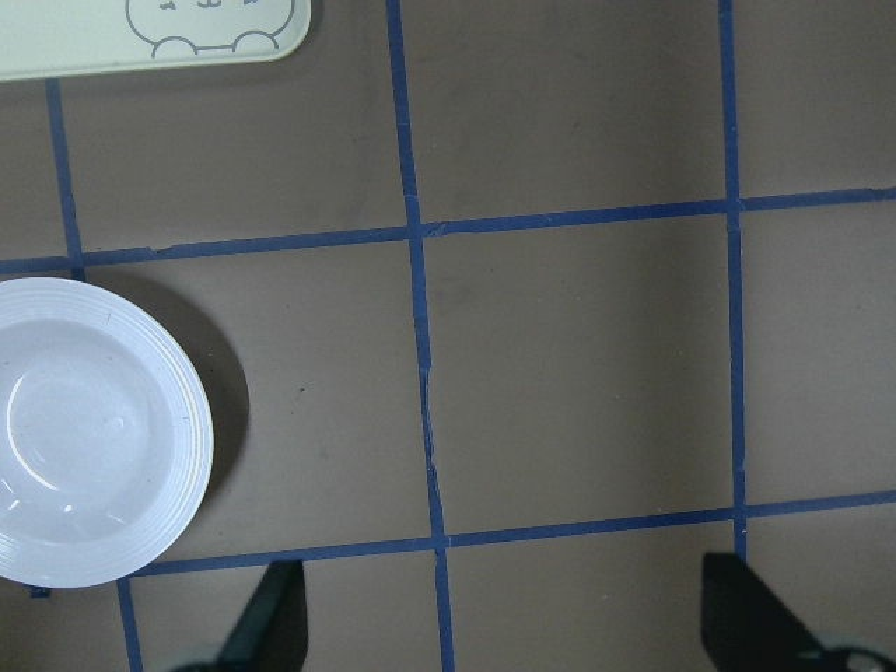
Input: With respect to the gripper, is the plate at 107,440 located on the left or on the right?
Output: Hmm, left.
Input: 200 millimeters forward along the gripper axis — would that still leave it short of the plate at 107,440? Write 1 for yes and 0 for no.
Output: 1
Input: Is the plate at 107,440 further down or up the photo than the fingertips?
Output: The plate at 107,440 is further up in the photo.
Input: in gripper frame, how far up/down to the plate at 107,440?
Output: You'd move 54 millimeters down.
